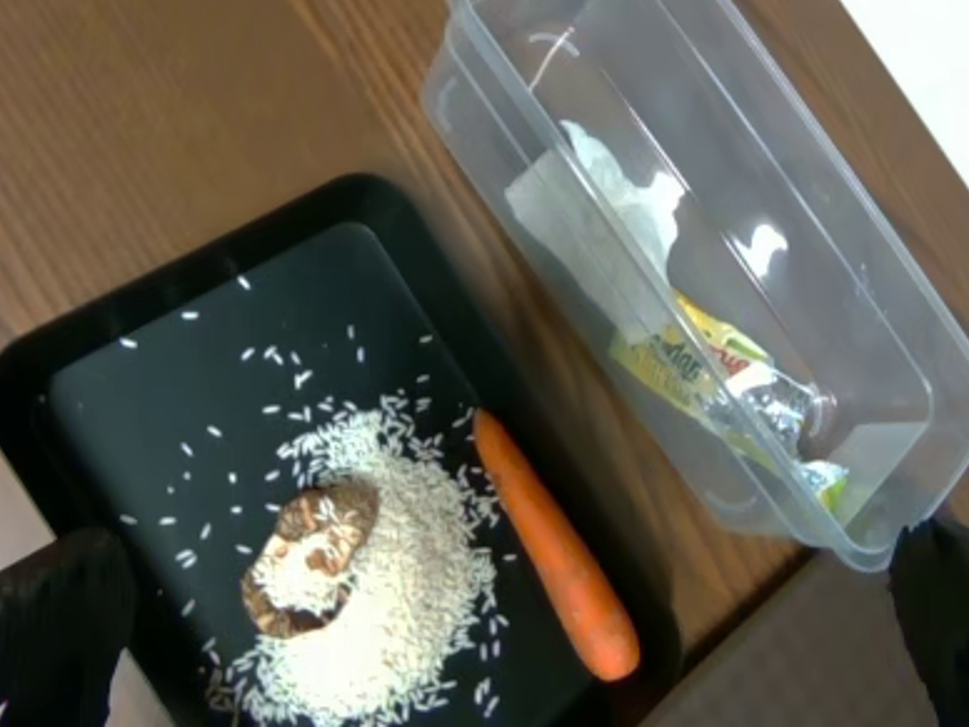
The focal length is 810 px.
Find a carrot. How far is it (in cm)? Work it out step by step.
Position in the image: (590, 610)
Edge pixels: (491, 415), (623, 675)
Apparent span = √((623 - 491)² + (675 - 415)²) = 292 px
True span ≈ 13.2 cm
Distance = focal length · true span / apparent span = 810 · 13.2 / 292 = 36.6 cm
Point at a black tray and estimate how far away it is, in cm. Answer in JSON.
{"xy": [101, 400], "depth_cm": 34.1}
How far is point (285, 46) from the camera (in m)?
0.41
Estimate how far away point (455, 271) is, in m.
0.41
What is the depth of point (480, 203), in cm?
42.9
